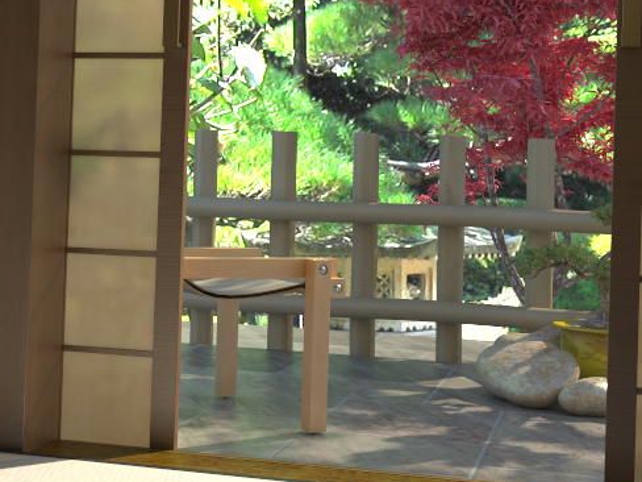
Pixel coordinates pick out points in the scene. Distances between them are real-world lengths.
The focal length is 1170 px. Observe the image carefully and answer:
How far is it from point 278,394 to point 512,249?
15.8 feet

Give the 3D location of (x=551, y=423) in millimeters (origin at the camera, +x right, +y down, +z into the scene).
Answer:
(773, 608, 3990)

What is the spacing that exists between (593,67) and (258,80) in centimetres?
324

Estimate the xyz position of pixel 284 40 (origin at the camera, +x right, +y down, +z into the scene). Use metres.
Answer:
(-0.28, -1.54, 8.85)

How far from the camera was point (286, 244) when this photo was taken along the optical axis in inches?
217

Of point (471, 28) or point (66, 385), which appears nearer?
point (66, 385)

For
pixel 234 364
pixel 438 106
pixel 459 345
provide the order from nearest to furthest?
pixel 234 364, pixel 459 345, pixel 438 106

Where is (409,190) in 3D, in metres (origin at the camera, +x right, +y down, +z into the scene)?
(0.67, -0.39, 8.90)

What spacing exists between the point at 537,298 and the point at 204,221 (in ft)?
5.25

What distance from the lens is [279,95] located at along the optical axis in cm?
886

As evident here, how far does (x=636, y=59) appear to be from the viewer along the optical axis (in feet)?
8.63

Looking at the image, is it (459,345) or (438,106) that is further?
(438,106)

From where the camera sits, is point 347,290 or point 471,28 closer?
point 471,28

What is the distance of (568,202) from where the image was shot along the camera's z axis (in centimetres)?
876

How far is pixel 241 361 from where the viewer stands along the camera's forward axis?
16.8 ft

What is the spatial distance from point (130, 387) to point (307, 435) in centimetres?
85

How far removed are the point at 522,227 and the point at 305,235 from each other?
390 centimetres

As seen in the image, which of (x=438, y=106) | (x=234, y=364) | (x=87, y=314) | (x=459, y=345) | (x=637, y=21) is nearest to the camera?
(x=637, y=21)

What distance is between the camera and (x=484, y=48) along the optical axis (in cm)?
592

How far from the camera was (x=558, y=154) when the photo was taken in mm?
5873

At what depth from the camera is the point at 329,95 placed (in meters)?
8.88

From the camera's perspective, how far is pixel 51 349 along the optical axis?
9.60ft

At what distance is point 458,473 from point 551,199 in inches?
90.0
